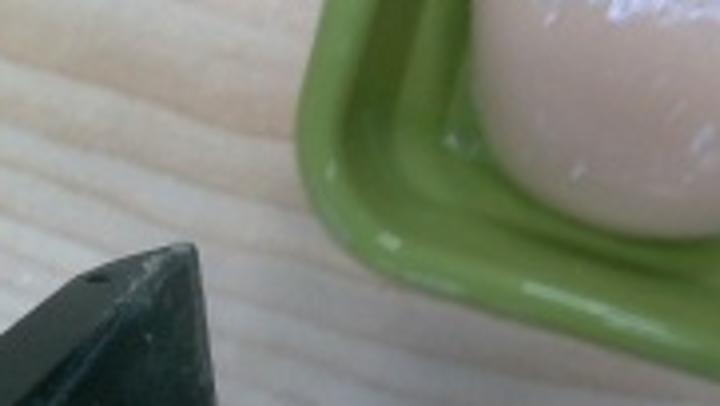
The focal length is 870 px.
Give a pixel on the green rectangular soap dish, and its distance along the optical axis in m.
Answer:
(387,157), 0.139 m

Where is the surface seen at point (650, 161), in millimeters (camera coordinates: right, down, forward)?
(40, -6, 115)

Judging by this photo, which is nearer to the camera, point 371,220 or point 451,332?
point 371,220

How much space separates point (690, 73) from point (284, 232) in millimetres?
83

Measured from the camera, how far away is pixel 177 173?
168 mm

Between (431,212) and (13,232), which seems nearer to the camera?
(431,212)

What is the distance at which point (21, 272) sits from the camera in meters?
0.179

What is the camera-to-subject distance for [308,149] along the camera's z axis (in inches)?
4.92

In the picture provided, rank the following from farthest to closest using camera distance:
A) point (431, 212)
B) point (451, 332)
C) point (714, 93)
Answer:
point (451, 332) → point (431, 212) → point (714, 93)

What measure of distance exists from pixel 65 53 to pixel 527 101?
0.296ft

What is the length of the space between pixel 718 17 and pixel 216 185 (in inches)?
3.74

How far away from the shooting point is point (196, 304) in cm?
10.0

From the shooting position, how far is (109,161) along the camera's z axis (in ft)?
0.560

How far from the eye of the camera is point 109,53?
16.8cm

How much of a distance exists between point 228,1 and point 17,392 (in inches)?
4.04

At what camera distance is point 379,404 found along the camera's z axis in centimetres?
16.8

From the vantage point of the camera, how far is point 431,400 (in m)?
0.165

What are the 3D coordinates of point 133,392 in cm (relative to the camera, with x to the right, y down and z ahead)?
(-2.0, 1.8, 8.4)
